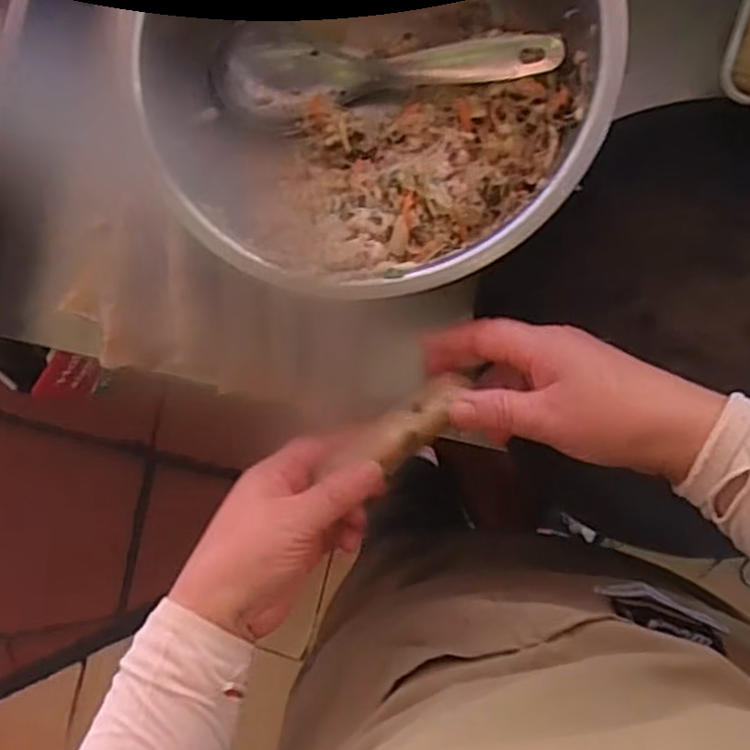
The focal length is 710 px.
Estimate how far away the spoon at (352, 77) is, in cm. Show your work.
Edge pixels: (218, 57), (562, 64)
Actual size across the view ~ 23.1 cm
Size in the image = sqrt((562 - 218)**2 + (64 - 57)**2) = 344 px
Depth = focal length * actual size / size in the image = 710 * 23.1 / 344 = 47.7 cm
